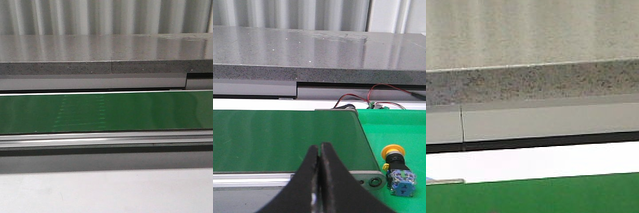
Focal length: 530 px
Is the separation between the spot at [447, 150] and the camera under 100 cm?
(A) Yes
(B) No
Answer: (A) Yes
What's the depth of the spot at [467, 210] in this frame?
(A) 35 cm
(B) 346 cm
(C) 74 cm
(D) 161 cm
Answer: (A) 35 cm
From the camera, how far is the spot at [606, 142]?
(A) 41 cm
(B) 58 cm
Answer: (B) 58 cm
How far from the camera would you say the spot at [494, 192] is?
(A) 36 cm
(B) 168 cm
(C) 78 cm
Answer: (A) 36 cm
For this image, determine the depth of the spot at [453, 76].
(A) 116 cm
(B) 12 cm
(C) 54 cm
(D) 25 cm
Answer: (C) 54 cm
Can you tell if the spot at [450, 134] is more than 44 cm away from the camera?
(A) No
(B) Yes
Answer: (B) Yes
In this picture, how far from the camera is the spot at [518, 149]?
(A) 109 cm
(B) 57 cm
Answer: (B) 57 cm
distance the spot at [467, 210] and the spot at [494, 192]
(A) 3 cm
(B) 7 cm
(C) 4 cm
Answer: (A) 3 cm
